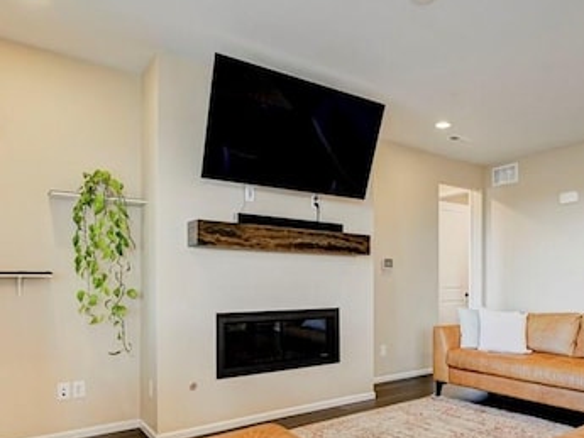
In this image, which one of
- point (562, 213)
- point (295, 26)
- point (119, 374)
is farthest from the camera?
point (562, 213)

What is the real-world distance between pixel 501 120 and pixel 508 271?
2.10 meters

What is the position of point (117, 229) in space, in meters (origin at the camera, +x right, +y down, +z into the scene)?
(-1.19, 0.09, 3.65)

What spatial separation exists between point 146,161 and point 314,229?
1337mm

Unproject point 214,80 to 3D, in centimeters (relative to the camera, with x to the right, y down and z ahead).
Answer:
(-48, -90, 342)

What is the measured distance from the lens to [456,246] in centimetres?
655

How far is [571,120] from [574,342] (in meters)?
2.08

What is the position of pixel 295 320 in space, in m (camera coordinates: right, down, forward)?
(0.05, 0.83, 3.93)

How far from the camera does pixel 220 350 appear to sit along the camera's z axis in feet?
11.7

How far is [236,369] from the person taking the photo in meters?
3.62

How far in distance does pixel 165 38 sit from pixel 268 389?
257 centimetres

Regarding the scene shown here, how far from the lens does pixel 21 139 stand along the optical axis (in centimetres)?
356

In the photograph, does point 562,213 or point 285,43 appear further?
point 562,213

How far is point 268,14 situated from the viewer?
300 cm

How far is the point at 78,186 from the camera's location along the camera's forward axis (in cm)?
368

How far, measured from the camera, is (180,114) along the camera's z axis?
365 cm

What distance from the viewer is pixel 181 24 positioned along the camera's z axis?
3.20m

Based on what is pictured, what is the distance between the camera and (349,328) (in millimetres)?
4202

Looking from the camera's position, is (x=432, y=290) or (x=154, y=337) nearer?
(x=154, y=337)

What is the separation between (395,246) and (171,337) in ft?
8.67

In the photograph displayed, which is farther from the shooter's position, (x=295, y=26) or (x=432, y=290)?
(x=432, y=290)

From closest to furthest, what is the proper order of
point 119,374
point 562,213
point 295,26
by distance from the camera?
point 295,26 < point 119,374 < point 562,213

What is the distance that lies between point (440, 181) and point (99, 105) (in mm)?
3631
